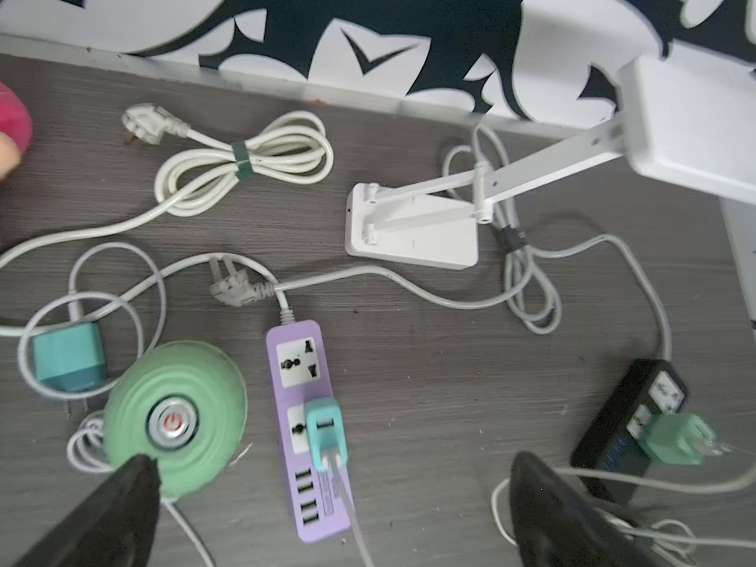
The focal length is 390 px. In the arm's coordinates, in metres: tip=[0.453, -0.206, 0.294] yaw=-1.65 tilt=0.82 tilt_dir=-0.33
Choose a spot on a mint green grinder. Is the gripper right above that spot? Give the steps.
Mint green grinder: at (177, 417)
Where the gripper would land: (243, 419)
Offset right in the image ≈ -0.047 m
Offset up in the image ≈ 0.006 m
Image right, in the arm's axes = (cos(yaw), sin(yaw)) = (cos(-1.65), sin(-1.65)) = (-0.079, -0.997)
Image up, in the arm's axes = (-sin(yaw), cos(yaw)) = (0.997, -0.079)
Move = offset right * image right + offset up * image up = -0.047 * (-0.079, -0.997) + 0.006 * (0.997, -0.079) = (0.010, 0.046) m
Goal = tip + move = (0.453, -0.206) + (0.010, 0.046) = (0.463, -0.160) m
Distance to move = sqrt(0.010^2 + 0.046^2) = 0.047 m
Lined up (within 0.02 m)? 0.047 >= 0.02, so no
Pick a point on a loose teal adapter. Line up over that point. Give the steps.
Loose teal adapter: at (67, 355)
Where the gripper would land: (243, 419)
Offset right in the image ≈ -0.136 m
Offset up in the image ≈ 0.045 m
Image right, in the arm's axes = (cos(yaw), sin(yaw)) = (cos(-1.65), sin(-1.65)) = (-0.079, -0.997)
Image up, in the arm's axes = (-sin(yaw), cos(yaw)) = (0.997, -0.079)
Move = offset right * image right + offset up * image up = -0.136 * (-0.079, -0.997) + 0.045 * (0.997, -0.079) = (0.056, 0.132) m
Goal = tip + move = (0.453, -0.206) + (0.056, 0.132) = (0.509, -0.074) m
Distance to move = sqrt(0.056^2 + 0.132^2) = 0.143 m
Lined up already (within 0.02 m)? 0.143 >= 0.02, so no
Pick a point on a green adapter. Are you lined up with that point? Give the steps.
Green adapter: at (676, 439)
Where the gripper would land: (243, 419)
Offset right in the image ≈ 0.397 m
Offset up in the image ≈ -0.020 m
Image right, in the arm's axes = (cos(yaw), sin(yaw)) = (cos(-1.65), sin(-1.65)) = (-0.079, -0.997)
Image up, in the arm's axes = (-sin(yaw), cos(yaw)) = (0.997, -0.079)
Move = offset right * image right + offset up * image up = 0.397 * (-0.079, -0.997) + (-0.020) * (0.997, -0.079) = (-0.051, -0.394) m
Goal = tip + move = (0.453, -0.206) + (-0.051, -0.394) = (0.402, -0.600) m
Distance to move = sqrt((-0.051)^2 + (-0.394)^2) = 0.397 m
Lined up (within 0.02 m)? 0.397 >= 0.02, so no
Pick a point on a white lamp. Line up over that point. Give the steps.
White lamp: at (414, 221)
Where the gripper would land: (243, 419)
Offset right in the image ≈ 0.142 m
Offset up in the image ≈ 0.161 m
Image right, in the arm's axes = (cos(yaw), sin(yaw)) = (cos(-1.65), sin(-1.65)) = (-0.079, -0.997)
Image up, in the arm's axes = (-sin(yaw), cos(yaw)) = (0.997, -0.079)
Move = offset right * image right + offset up * image up = 0.142 * (-0.079, -0.997) + 0.161 * (0.997, -0.079) = (0.149, -0.154) m
Goal = tip + move = (0.453, -0.206) + (0.149, -0.154) = (0.602, -0.360) m
Distance to move = sqrt(0.149^2 + (-0.154)^2) = 0.214 m
Lined up already (within 0.02 m)? 0.214 >= 0.02, so no
